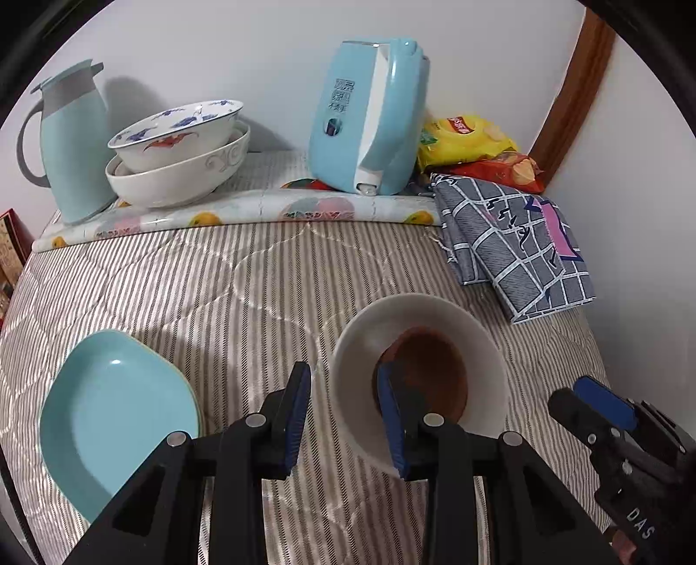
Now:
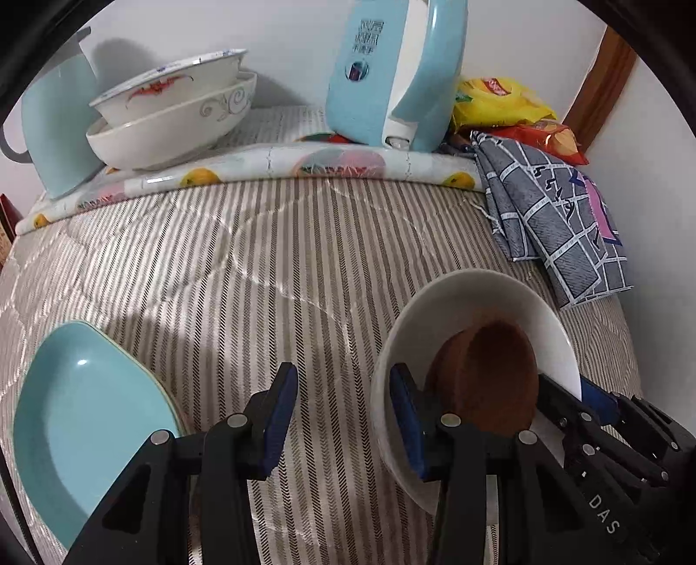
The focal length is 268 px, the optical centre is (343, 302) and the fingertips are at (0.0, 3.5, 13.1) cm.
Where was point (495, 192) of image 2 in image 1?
[449, 226]
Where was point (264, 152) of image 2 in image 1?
[256, 199]
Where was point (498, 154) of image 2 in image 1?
[451, 193]
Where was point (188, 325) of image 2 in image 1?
[199, 339]
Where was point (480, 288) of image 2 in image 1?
[412, 308]
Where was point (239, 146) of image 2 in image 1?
[236, 191]
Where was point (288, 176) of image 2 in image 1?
[276, 220]
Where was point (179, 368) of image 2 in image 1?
[193, 373]
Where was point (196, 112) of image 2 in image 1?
[202, 165]
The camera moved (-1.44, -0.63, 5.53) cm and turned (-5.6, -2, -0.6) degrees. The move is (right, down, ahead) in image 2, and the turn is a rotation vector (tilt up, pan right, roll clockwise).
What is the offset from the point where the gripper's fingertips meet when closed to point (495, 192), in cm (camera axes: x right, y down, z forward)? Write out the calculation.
Match in image 1: (449, 226)
Lens distortion: too large to triangulate
Estimated depth ≈ 20.9 cm
Right of the camera ≈ 14.4 cm
Down from the camera ≈ -10.5 cm
Offset = (right, down, depth) - fingertips = (14.4, -10.5, 20.9) - (0.0, 3.5, 13.1) = (14.4, -14.0, 7.8) cm
Between the fingers? no
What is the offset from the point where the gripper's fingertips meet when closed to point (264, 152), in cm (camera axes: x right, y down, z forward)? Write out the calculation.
Match in image 1: (256, 199)
Lens distortion: too large to triangulate
Estimated depth ≈ 19.5 cm
Right of the camera ≈ -6.8 cm
Down from the camera ≈ -12.8 cm
Offset = (right, down, depth) - fingertips = (-6.8, -12.8, 19.5) - (0.0, 3.5, 13.1) = (-6.8, -16.3, 6.4) cm
Between the fingers? no
